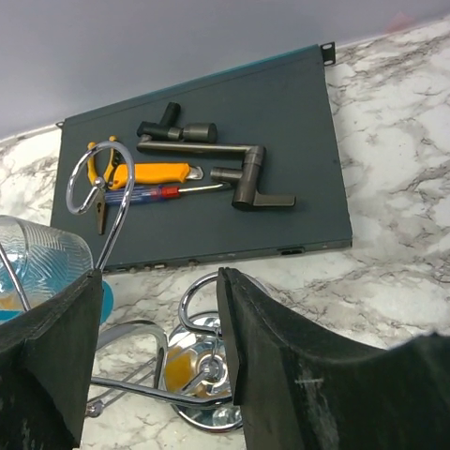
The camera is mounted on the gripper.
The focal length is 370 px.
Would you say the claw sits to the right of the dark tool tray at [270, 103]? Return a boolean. false
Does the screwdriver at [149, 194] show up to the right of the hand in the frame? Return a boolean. false
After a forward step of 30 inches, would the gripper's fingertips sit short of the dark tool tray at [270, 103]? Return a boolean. false
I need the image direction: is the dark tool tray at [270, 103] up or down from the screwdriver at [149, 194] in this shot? up
